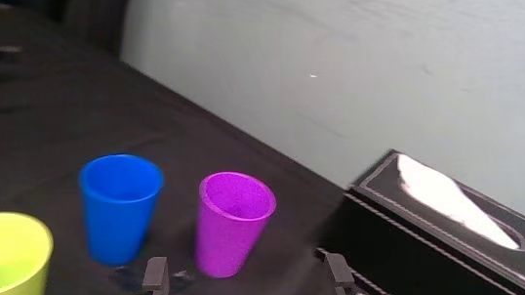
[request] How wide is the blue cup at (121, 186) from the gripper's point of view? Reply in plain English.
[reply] The physical width of the blue cup at (121, 186) comes out to 5.4 centimeters.
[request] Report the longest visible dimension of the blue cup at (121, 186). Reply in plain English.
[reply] In real life, the blue cup at (121, 186) is about 9.5 centimeters long.
